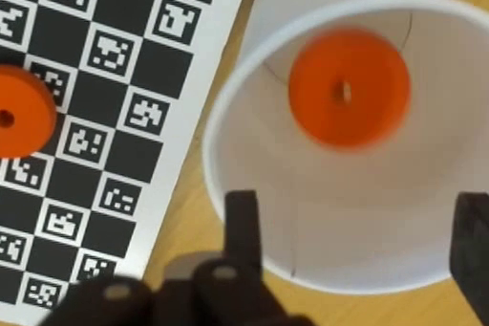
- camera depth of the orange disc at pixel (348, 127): 22.0 centimeters
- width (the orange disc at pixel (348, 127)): 3.7 centimeters
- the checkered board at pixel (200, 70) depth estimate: 26.7 centimeters
